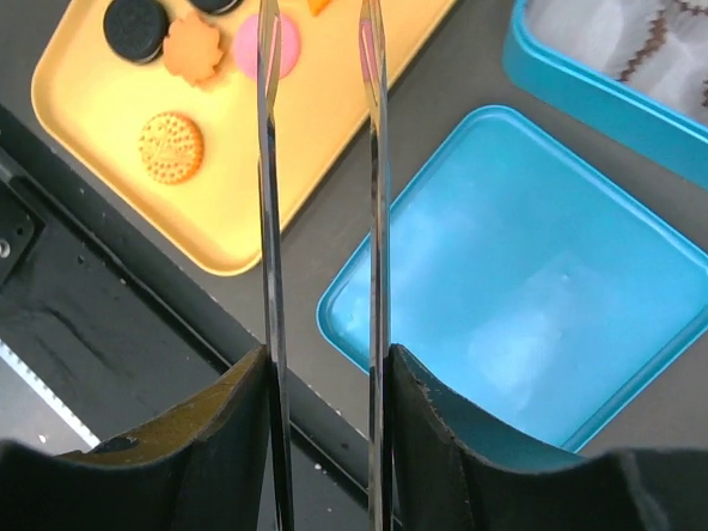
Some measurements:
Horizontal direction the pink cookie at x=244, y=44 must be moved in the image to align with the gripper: right.
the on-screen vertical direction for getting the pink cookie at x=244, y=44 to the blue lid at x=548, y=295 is down
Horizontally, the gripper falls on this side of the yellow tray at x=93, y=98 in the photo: right
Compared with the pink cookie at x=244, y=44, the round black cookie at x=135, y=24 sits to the left in the photo.
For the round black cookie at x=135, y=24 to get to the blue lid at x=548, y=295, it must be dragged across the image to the right.
